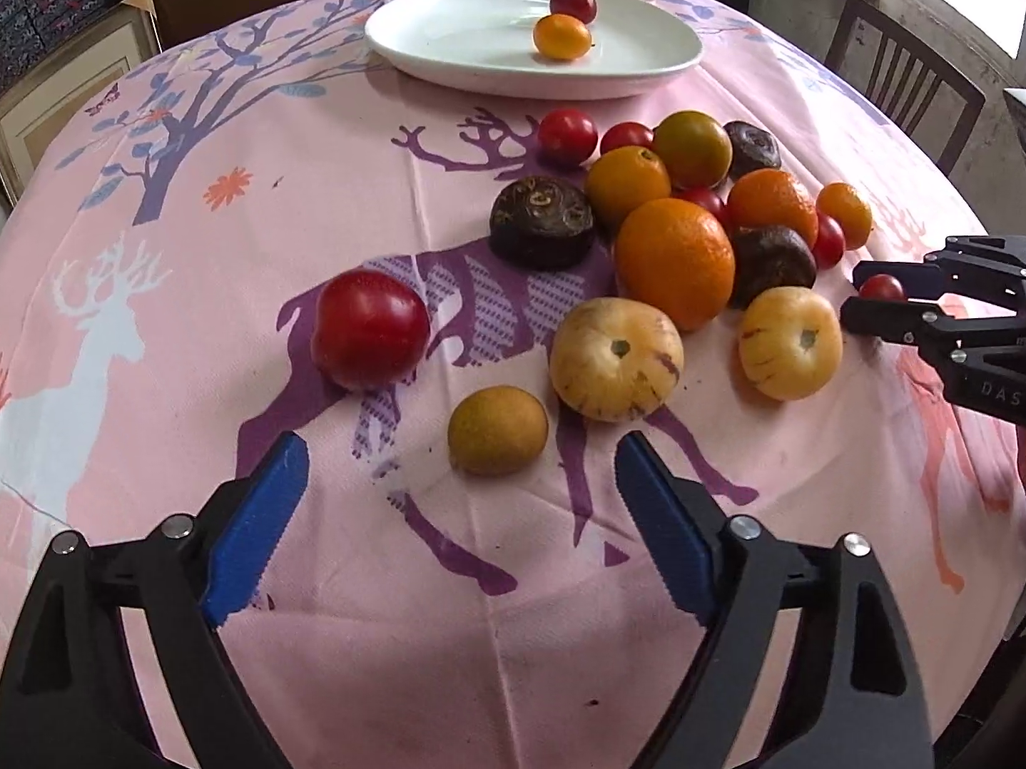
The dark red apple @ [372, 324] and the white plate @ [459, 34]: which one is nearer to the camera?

The dark red apple.

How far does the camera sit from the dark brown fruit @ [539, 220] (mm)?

161 mm.

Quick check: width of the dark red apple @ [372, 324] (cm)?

3.5 cm.

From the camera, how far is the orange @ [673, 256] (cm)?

12.7 cm.

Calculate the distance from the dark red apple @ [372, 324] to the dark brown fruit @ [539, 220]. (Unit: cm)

7.6 cm.

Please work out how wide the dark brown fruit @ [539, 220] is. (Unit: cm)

4.1 cm.

